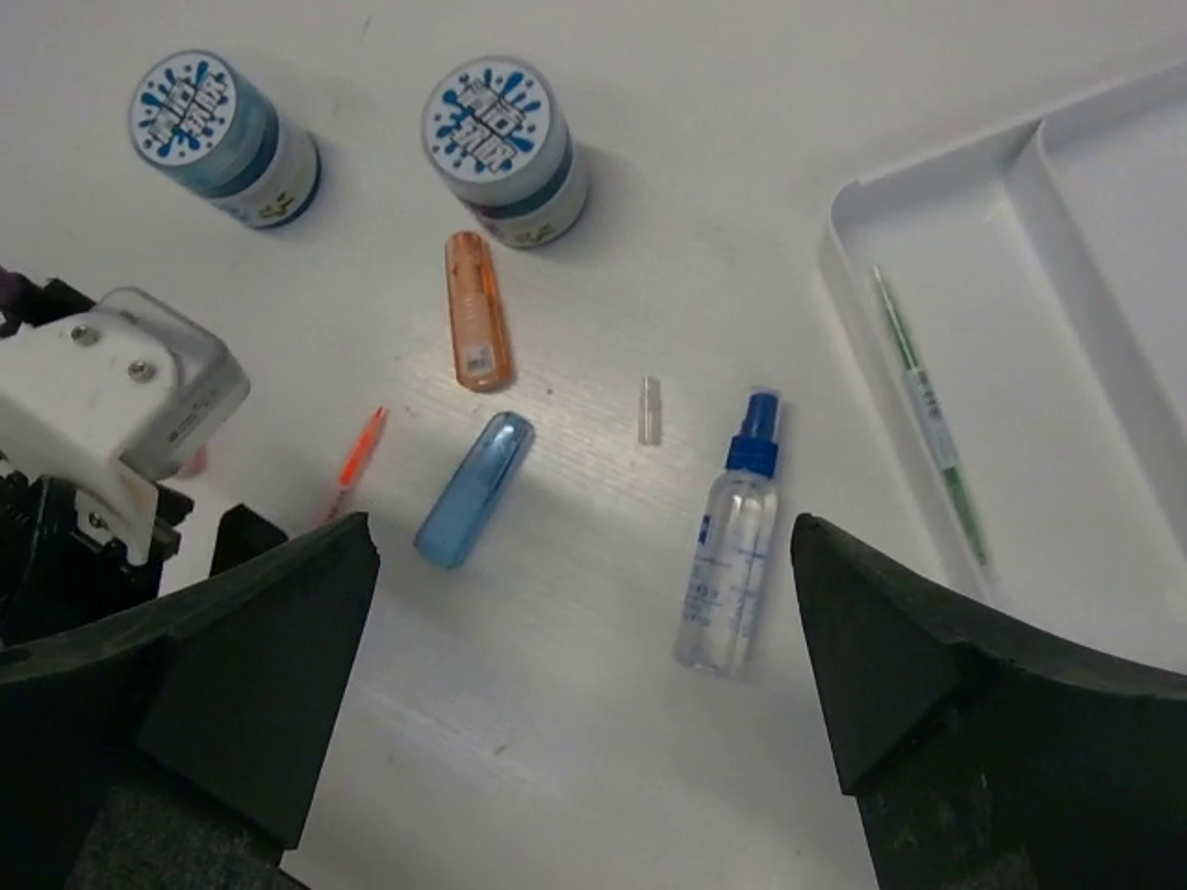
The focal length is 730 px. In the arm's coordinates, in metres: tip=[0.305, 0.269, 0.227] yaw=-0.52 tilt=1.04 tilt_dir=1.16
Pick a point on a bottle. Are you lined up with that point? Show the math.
Bottle: at (727, 566)
Where the gripper would land if lowered vertically: (685, 547)
Error right in the picture ≈ 0.021 m
Error up in the picture ≈ -0.009 m
Picture right, in the arm's axes = (cos(yaw), sin(yaw)) = (cos(-0.52), sin(-0.52)) = (0.868, -0.497)
Picture up, in the arm's axes = (-sin(yaw), cos(yaw)) = (0.497, 0.868)
Move = error right × picture right + error up × picture up = 0.021 × (0.868, -0.497) + (-0.009) × (0.497, 0.868) = (0.014, -0.018) m
Target = tip + move = (0.305, 0.269) + (0.014, -0.018) = (0.319, 0.251) m
Distance to move = √(0.014² + (-0.018)²) = 0.023 m
Lined up (within 0.02 m)? 0.023 ≥ 0.02, so no
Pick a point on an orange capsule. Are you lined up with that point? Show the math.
Orange capsule: at (477, 310)
Where the gripper would land if lowered vertically: (685, 547)
Error right in the picture ≈ -0.102 m
Error up in the picture ≈ 0.120 m
Picture right, in the arm's axes = (cos(yaw), sin(yaw)) = (cos(-0.52), sin(-0.52)) = (0.868, -0.497)
Picture up, in the arm's axes = (-sin(yaw), cos(yaw)) = (0.497, 0.868)
Move = error right × picture right + error up × picture up = -0.102 × (0.868, -0.497) + 0.120 × (0.497, 0.868) = (-0.029, 0.155) m
Target = tip + move = (0.305, 0.269) + (-0.029, 0.155) = (0.276, 0.424) m
Distance to move = √((-0.029)² + 0.155²) = 0.158 m
Lined up (within 0.02 m)? 0.158 ≥ 0.02, so no
